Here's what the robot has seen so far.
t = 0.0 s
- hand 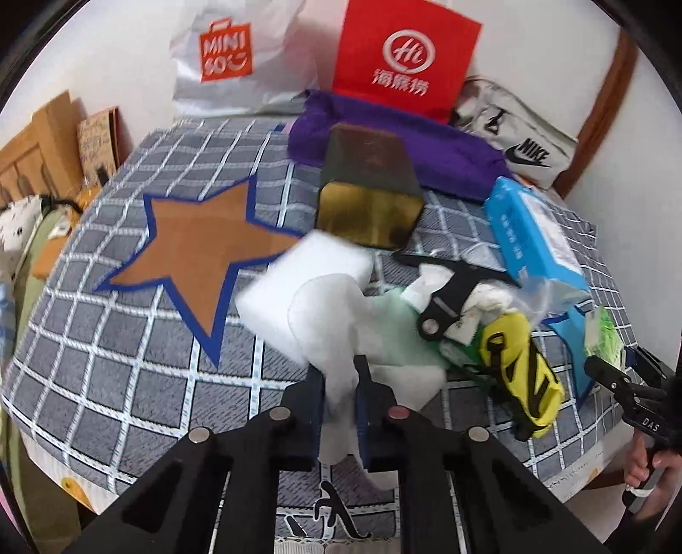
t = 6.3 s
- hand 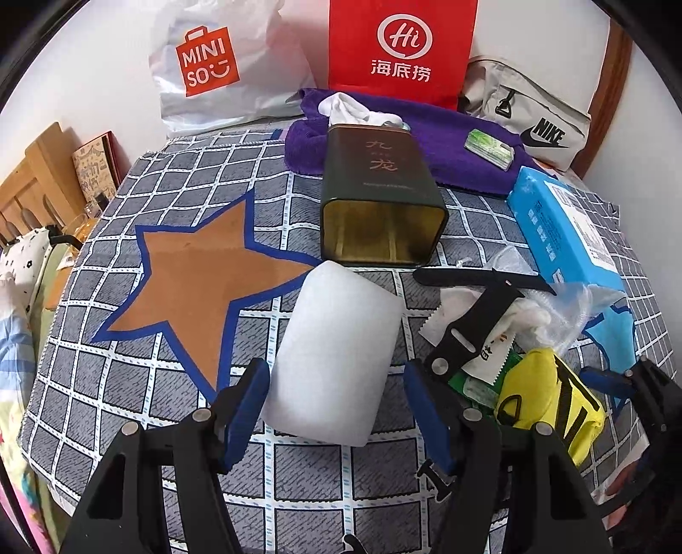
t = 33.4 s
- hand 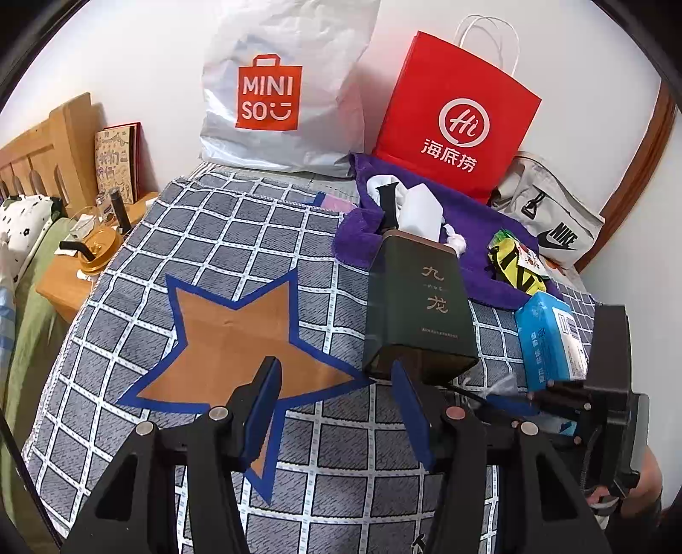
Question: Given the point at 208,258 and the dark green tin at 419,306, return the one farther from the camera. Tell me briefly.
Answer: The point at 208,258.

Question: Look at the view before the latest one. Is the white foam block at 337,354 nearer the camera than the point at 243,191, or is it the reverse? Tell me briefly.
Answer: The white foam block at 337,354.

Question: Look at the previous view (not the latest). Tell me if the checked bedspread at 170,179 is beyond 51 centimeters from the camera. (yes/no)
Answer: No

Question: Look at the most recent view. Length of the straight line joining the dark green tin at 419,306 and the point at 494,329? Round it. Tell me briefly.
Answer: Looks like 16 centimeters.

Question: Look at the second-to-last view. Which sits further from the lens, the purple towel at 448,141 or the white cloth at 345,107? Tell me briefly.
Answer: That's the purple towel.

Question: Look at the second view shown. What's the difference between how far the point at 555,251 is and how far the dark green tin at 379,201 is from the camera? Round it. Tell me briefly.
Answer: Looks like 4 centimeters.

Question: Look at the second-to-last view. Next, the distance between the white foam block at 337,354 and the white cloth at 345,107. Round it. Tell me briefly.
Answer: They're about 31 centimeters apart.

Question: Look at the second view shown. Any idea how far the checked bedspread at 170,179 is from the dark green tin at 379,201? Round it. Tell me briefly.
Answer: Looks like 26 centimeters.

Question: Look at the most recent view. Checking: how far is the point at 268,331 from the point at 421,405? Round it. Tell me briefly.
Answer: Somewhere around 16 centimeters.

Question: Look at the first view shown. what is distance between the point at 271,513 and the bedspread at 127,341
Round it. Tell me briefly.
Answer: 16 centimeters or so.

